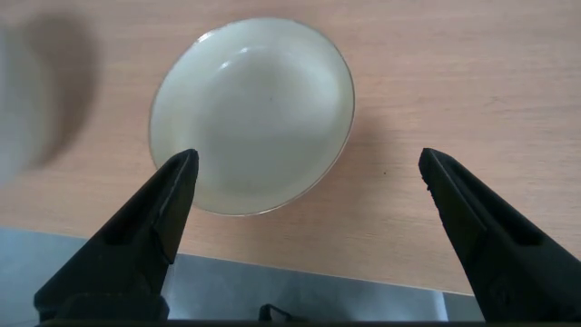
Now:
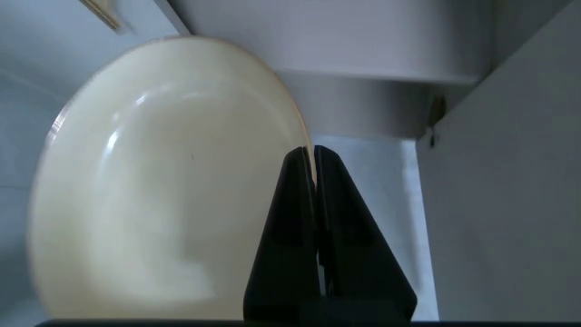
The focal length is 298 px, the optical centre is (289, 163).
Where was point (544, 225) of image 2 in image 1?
out of view
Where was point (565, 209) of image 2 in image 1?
out of view
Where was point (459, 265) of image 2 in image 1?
out of view
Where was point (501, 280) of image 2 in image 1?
out of view
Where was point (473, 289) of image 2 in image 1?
out of view
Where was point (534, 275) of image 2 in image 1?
out of view
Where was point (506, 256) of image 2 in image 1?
out of view
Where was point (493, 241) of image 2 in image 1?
out of view
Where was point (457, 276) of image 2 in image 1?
out of view
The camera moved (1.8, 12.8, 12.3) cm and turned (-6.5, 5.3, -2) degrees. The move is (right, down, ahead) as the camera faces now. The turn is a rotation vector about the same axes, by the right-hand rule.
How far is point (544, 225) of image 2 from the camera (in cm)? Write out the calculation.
In image 1: out of view, so can't triangulate
Estimated depth ~ 30.1 cm
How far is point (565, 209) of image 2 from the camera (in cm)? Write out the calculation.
In image 1: out of view, so can't triangulate
Estimated depth ~ 27.5 cm
